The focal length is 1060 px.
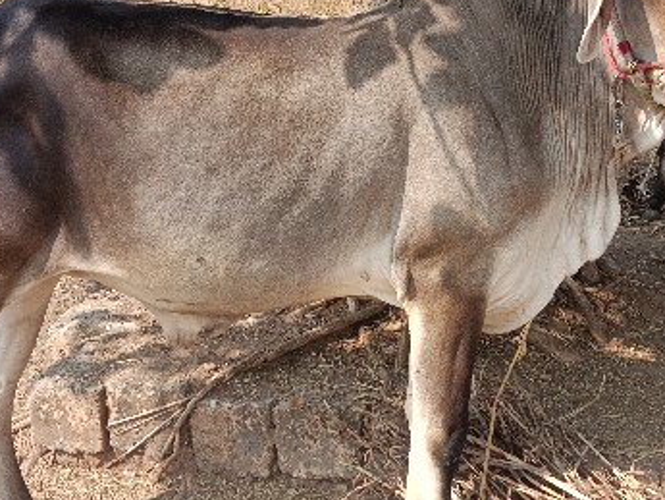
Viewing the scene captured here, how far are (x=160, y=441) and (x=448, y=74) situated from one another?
197 cm

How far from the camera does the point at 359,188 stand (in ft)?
10.8

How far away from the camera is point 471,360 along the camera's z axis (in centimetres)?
339

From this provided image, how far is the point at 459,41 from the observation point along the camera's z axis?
11.0 feet

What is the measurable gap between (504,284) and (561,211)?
1.04 ft

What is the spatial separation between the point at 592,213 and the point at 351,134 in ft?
2.87

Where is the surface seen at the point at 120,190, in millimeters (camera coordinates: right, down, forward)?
(-630, -184, 3244)

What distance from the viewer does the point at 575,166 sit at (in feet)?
11.2

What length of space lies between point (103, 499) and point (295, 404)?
82cm

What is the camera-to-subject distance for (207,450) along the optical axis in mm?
4309

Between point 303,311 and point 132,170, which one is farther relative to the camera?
point 303,311

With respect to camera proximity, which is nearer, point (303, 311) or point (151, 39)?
point (151, 39)

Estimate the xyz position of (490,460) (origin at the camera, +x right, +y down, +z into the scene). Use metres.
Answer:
(0.58, 0.76, 3.91)

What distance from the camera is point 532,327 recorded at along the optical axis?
15.4ft

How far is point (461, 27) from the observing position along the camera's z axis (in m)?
3.38

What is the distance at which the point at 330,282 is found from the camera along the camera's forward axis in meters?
3.42

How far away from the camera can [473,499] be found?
389 centimetres

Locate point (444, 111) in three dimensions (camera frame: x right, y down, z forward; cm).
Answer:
(35, -43, 324)

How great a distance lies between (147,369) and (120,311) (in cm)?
77

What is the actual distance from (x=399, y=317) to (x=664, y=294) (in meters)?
1.42

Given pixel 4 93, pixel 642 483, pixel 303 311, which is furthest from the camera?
pixel 303 311

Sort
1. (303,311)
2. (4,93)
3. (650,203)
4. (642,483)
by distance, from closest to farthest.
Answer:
(4,93) → (642,483) → (303,311) → (650,203)

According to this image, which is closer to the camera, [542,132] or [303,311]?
[542,132]
